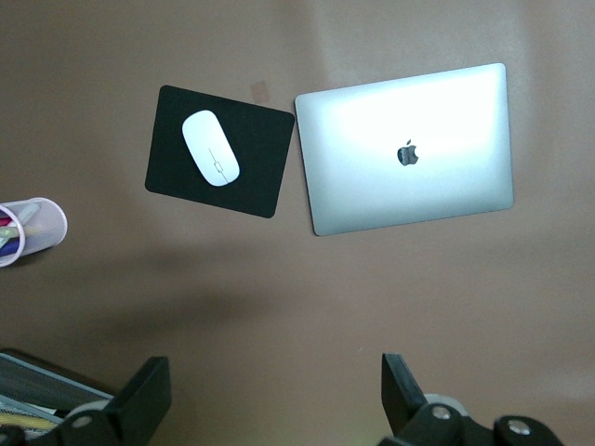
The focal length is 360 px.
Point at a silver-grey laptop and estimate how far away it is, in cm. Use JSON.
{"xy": [412, 149], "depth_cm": 52.7}
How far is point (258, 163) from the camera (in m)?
0.545
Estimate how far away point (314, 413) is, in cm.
61.3
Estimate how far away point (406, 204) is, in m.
0.542
